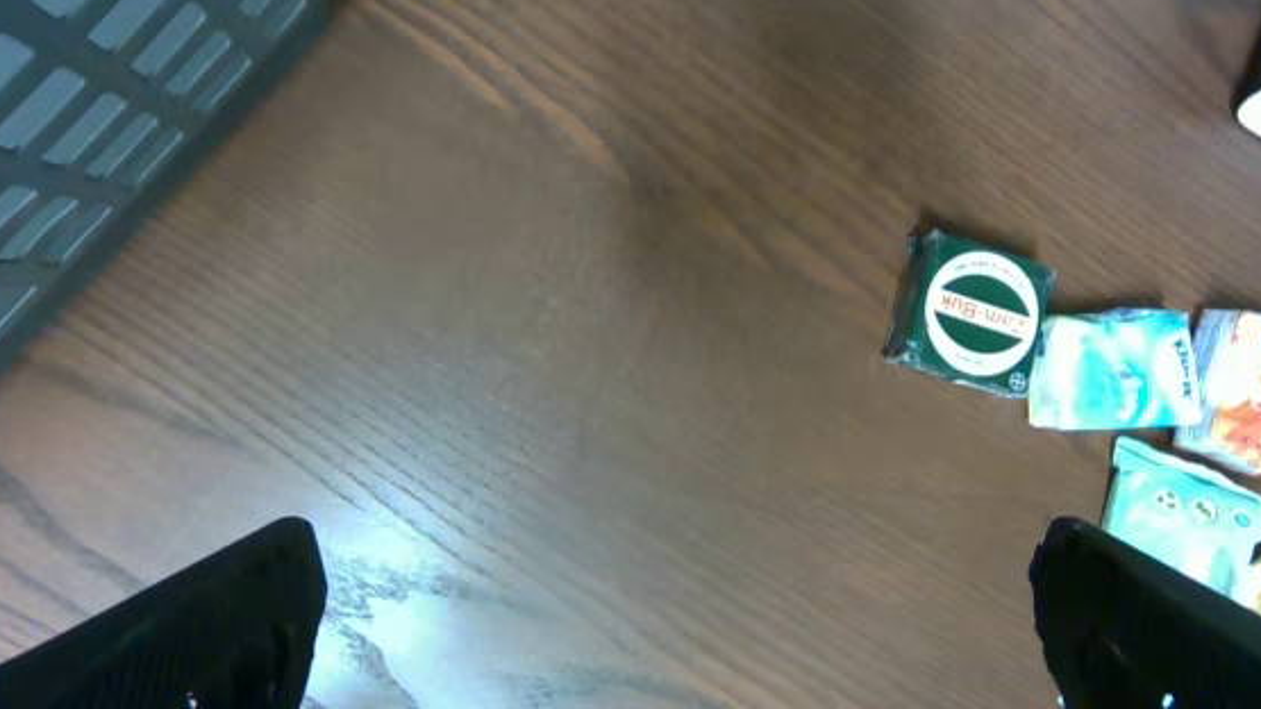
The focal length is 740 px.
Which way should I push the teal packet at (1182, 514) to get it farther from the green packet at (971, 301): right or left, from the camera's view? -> right
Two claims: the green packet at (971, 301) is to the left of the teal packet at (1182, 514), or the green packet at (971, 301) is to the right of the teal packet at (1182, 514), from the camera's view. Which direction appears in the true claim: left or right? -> left
